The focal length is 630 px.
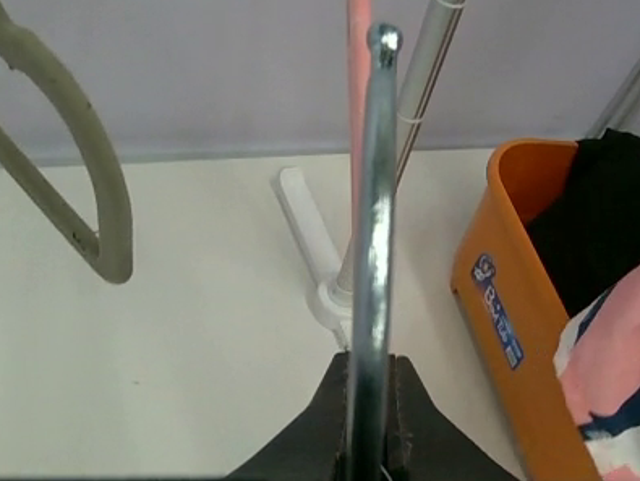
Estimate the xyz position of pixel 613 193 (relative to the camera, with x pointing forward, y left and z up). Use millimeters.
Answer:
(638, -307, 50)

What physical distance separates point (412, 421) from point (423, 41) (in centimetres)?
36.1

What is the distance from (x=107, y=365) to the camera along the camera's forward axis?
0.554 metres

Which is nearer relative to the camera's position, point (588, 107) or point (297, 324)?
point (297, 324)

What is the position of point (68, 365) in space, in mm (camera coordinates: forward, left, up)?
(546, 210, -106)

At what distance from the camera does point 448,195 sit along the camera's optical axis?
82.3 cm

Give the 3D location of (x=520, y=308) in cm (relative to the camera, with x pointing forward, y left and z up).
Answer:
(55.2, -18.1, -6.1)

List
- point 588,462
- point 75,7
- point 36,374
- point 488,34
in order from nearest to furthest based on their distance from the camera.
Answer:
1. point 588,462
2. point 36,374
3. point 75,7
4. point 488,34

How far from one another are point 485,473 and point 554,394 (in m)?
0.476

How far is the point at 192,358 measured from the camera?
574 mm

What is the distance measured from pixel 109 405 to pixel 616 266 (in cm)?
49.3

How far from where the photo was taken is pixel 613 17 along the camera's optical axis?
83.1 cm

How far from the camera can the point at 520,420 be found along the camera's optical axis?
1.847ft

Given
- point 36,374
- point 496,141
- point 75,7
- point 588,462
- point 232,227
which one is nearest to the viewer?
point 588,462

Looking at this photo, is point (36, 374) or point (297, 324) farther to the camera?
point (297, 324)

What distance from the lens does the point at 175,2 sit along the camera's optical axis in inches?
24.85

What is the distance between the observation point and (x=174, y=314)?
0.602m

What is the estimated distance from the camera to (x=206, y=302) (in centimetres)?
62.1

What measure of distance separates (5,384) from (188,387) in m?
0.142

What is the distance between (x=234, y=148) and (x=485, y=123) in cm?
36.9

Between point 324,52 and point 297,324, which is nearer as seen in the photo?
point 297,324

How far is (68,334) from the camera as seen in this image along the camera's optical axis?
56.5cm

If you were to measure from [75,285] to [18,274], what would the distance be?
0.160 feet
